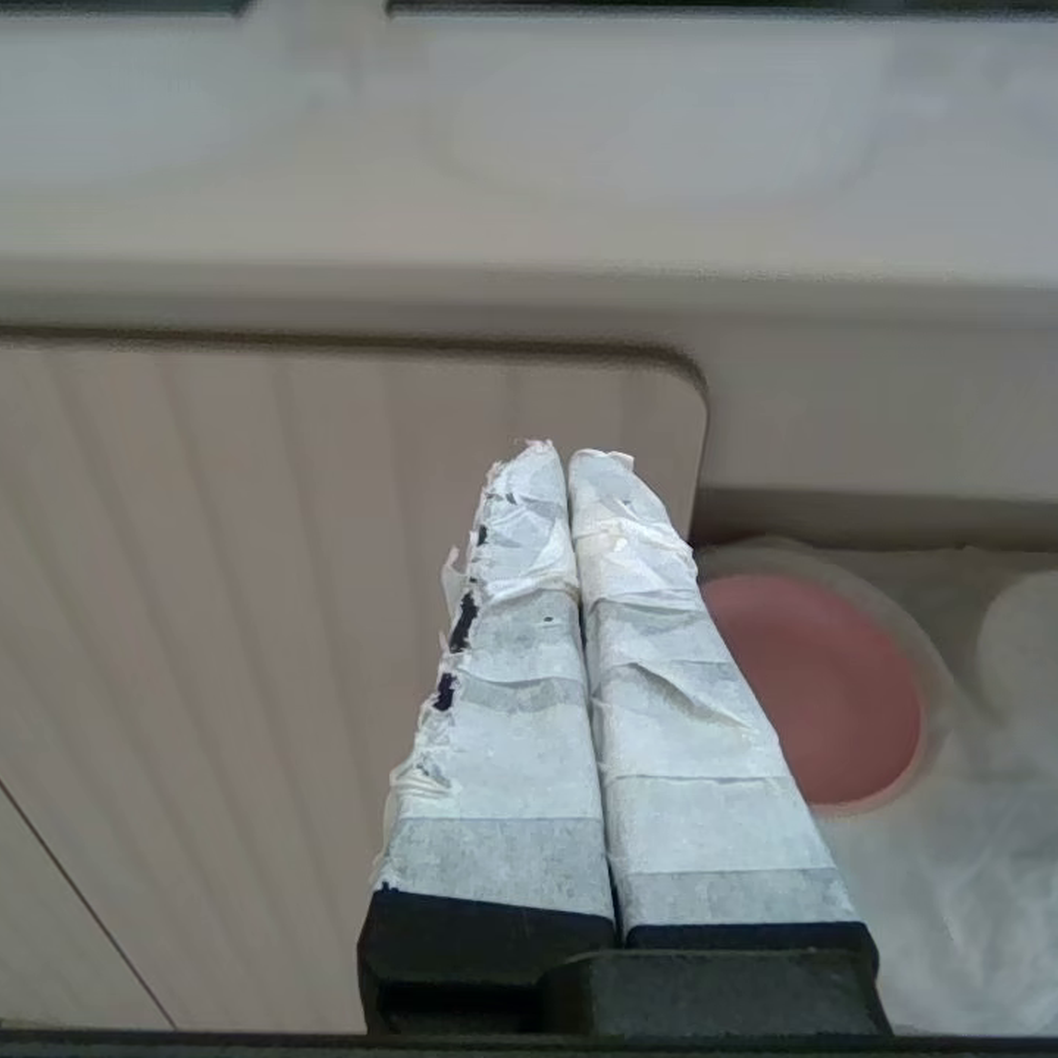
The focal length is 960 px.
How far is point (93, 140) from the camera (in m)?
0.410
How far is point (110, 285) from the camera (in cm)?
34.6
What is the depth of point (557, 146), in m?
0.395
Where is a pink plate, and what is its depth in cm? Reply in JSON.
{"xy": [826, 666], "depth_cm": 73.8}
